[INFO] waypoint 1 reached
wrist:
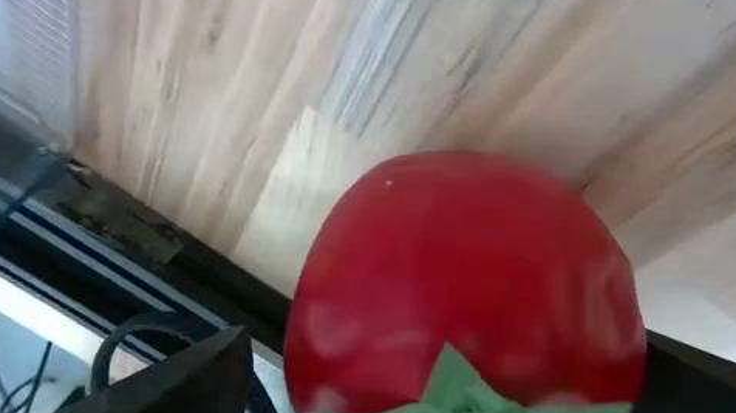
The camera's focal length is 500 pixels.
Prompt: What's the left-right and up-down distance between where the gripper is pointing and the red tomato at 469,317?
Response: 0.3 centimetres right / 2.1 centimetres up

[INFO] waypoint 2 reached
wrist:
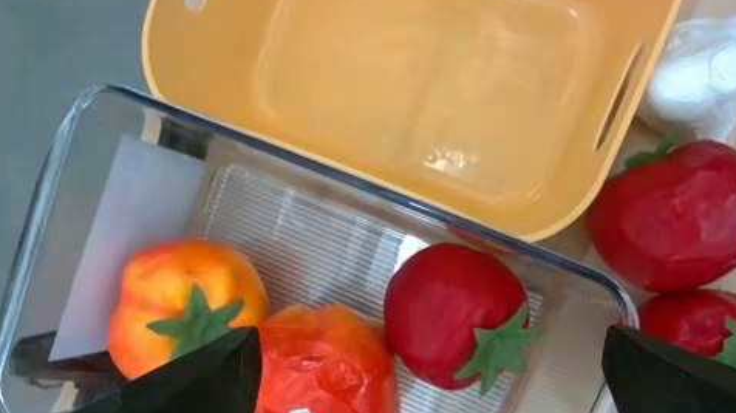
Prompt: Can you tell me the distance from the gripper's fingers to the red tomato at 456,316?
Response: 10.2 centimetres

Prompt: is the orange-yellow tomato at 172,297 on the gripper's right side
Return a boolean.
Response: false

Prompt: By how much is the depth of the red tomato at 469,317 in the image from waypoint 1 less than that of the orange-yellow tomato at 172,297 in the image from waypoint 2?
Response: 15.2 centimetres

